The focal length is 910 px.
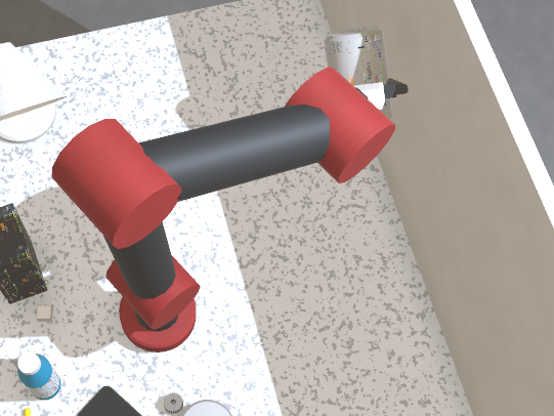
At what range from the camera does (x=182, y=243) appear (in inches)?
58.75

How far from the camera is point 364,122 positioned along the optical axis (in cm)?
100.6

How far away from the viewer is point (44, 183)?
1.514 metres

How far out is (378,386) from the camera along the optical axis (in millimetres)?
1426

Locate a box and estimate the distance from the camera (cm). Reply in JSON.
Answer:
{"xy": [9, 253], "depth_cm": 129.4}

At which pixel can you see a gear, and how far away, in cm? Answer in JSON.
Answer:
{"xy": [173, 407], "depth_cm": 136.9}

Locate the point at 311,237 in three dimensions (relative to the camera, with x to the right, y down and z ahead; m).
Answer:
(0.058, 0.048, 1.514)

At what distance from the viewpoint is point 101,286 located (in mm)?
1453

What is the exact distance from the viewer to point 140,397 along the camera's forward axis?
139.0 cm

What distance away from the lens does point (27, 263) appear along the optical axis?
1.312 meters

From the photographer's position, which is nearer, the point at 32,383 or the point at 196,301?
the point at 32,383

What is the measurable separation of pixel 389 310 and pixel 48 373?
546 mm

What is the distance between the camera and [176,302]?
125.6 cm

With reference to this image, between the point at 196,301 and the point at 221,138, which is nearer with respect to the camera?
the point at 221,138

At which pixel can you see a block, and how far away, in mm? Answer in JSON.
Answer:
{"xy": [44, 313], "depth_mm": 1407}

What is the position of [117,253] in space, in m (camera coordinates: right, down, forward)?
(-0.187, 0.054, 1.057)

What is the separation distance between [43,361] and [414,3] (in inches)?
28.37

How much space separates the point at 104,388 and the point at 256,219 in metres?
0.371

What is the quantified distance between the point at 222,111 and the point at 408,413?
596 mm
